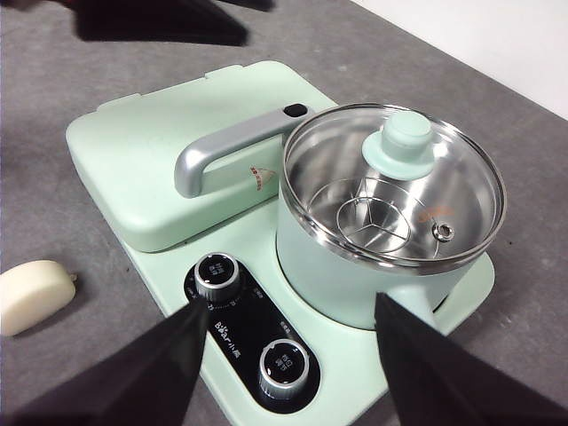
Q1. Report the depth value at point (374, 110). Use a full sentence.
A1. The depth of point (374, 110) is 12.6 inches.

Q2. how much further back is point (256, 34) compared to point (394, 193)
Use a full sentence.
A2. The distance from the camera to point (256, 34) minus the distance to point (394, 193) comes out to 15.7 inches.

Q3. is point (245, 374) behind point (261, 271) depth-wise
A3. No.

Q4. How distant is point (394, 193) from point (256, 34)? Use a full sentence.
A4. distance from point (256, 34) to point (394, 193) is roughly 20.3 inches

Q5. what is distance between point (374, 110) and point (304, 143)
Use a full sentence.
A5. Point (304, 143) lies at a distance from point (374, 110) of about 2.5 inches.

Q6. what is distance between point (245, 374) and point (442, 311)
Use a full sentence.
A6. distance from point (245, 374) to point (442, 311) is roughly 6.3 inches

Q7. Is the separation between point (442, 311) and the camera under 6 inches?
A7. No.

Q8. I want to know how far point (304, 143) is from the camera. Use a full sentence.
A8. From where the picture was taken, point (304, 143) is about 12.2 inches away.

